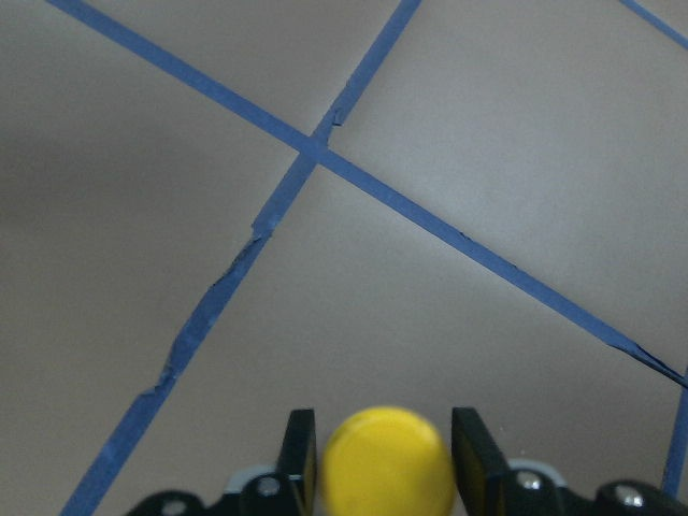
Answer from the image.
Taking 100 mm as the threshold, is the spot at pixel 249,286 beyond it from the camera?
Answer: Yep
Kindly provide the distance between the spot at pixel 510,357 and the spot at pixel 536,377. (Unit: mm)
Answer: 18 mm
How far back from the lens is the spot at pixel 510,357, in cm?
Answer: 25.7 cm
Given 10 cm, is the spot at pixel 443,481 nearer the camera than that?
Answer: Nope
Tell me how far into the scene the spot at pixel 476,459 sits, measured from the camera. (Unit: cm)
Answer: 12.7 cm
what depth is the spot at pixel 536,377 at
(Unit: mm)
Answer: 258 mm
